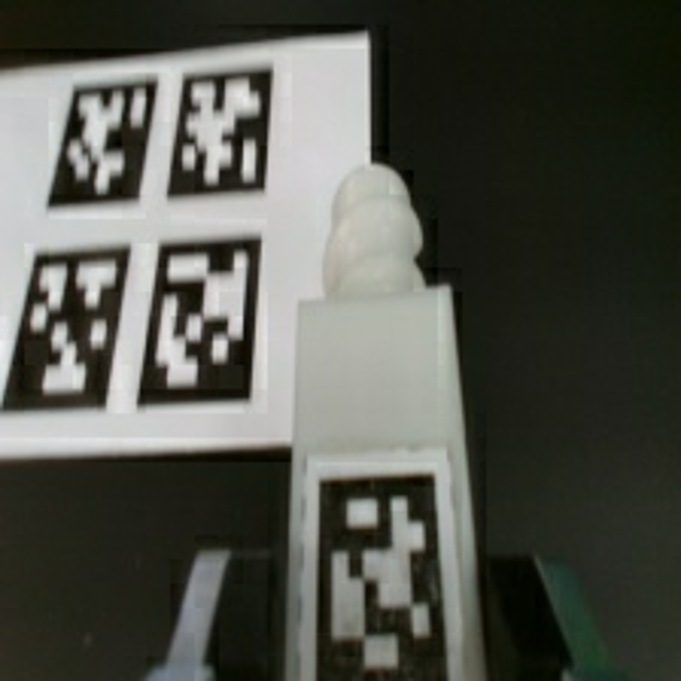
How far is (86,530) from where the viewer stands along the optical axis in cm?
18.5

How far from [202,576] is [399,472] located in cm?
3.4

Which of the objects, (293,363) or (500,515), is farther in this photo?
(293,363)

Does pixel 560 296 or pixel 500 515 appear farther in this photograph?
pixel 560 296

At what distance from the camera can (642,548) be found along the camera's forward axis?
0.543 ft

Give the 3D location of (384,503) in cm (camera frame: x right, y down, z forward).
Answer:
(0.6, 1.5, 7.7)

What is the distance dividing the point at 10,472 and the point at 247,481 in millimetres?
99

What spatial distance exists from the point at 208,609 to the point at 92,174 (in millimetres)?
204

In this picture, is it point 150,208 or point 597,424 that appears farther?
point 150,208

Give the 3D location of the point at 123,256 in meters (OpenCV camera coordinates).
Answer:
(-0.102, -0.020, 0.221)

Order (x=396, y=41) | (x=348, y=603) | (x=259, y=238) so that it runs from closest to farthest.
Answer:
(x=348, y=603) < (x=259, y=238) < (x=396, y=41)

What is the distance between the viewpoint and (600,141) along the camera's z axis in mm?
217

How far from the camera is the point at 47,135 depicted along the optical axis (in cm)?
24.9

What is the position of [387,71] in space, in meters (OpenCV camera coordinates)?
(0.021, -0.074, 0.241)

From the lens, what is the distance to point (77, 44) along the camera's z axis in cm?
26.7

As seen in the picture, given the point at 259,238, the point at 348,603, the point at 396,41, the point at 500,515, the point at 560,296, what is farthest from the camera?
the point at 396,41

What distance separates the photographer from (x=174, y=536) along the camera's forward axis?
0.593ft

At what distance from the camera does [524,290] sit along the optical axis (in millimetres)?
198

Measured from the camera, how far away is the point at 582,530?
169 mm

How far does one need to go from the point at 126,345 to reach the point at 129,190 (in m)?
0.05

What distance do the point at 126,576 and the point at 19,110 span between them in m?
0.17

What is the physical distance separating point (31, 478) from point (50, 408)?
17mm

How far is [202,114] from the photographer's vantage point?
243 millimetres
